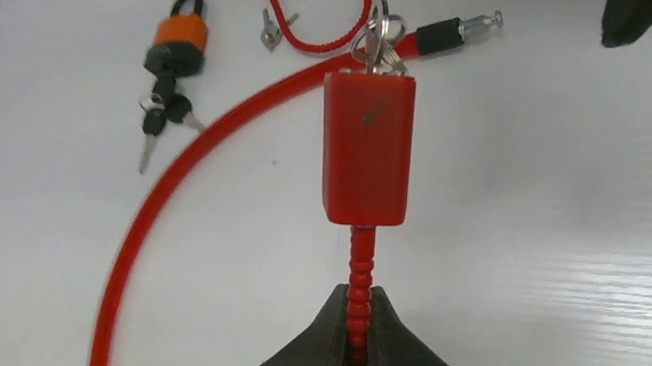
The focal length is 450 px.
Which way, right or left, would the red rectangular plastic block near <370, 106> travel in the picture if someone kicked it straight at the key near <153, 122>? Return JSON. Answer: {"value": "left"}
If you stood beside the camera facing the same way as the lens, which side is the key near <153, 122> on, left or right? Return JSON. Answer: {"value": "left"}
